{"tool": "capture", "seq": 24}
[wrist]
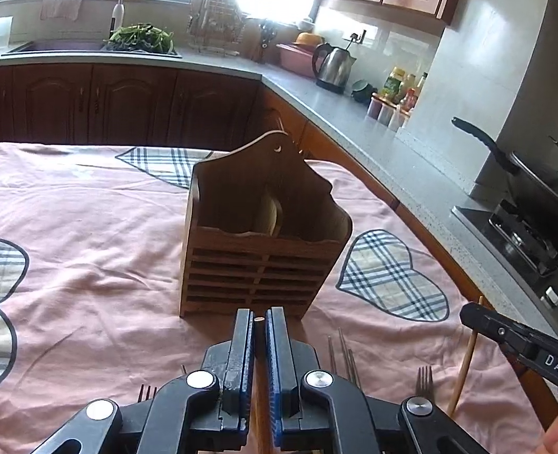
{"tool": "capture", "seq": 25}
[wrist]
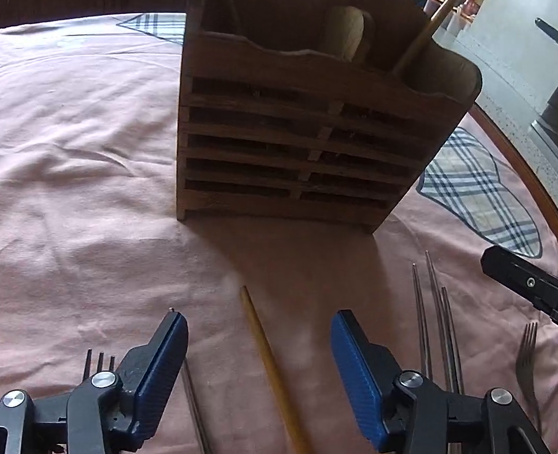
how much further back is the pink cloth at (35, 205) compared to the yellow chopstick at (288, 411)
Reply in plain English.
2.3 cm behind.

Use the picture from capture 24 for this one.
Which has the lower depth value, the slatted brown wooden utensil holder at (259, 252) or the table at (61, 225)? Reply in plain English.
The slatted brown wooden utensil holder is nearer.

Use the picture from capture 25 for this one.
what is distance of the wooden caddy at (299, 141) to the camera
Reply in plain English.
It's 15.6 cm away.

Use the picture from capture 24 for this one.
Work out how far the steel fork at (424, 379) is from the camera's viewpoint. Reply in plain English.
Depth: 32.2 cm.

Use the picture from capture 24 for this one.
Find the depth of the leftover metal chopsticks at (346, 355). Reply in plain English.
That's 33.4 cm.

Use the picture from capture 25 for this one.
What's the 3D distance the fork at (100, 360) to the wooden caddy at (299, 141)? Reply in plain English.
14.3 cm

